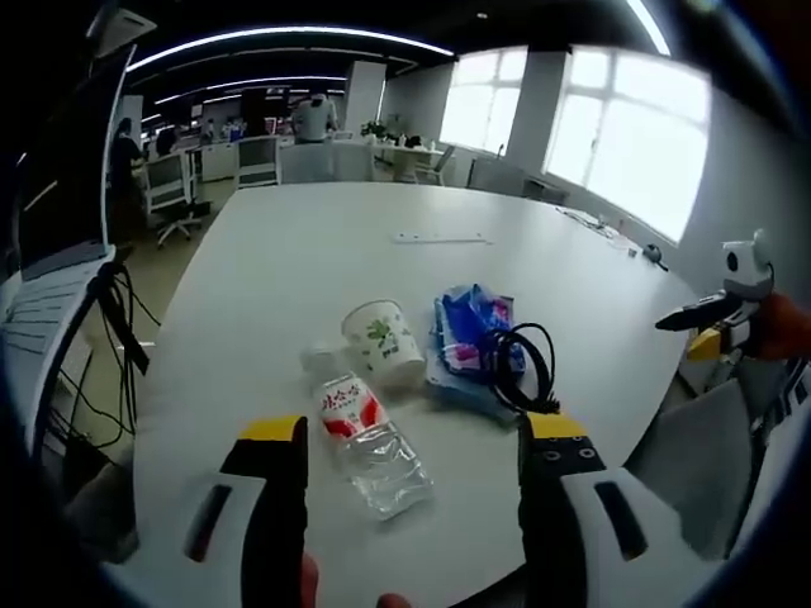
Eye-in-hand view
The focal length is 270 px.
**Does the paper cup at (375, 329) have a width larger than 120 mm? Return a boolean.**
false

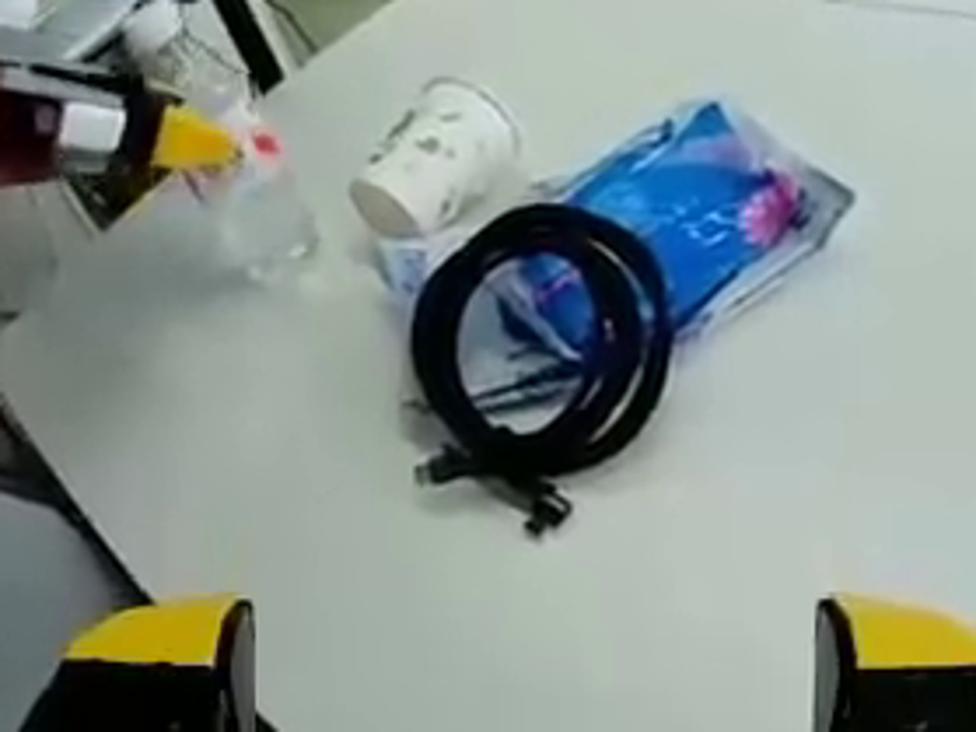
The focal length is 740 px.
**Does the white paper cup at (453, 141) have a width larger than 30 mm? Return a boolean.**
true

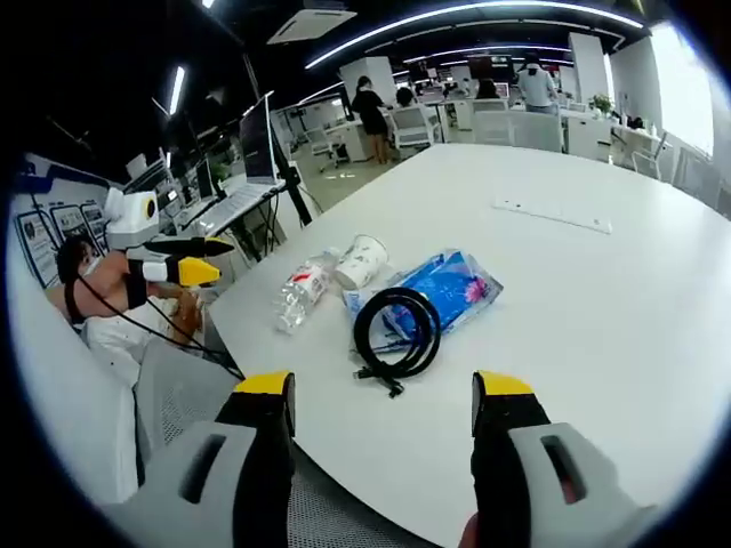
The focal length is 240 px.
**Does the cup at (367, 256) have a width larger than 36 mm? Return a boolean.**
true

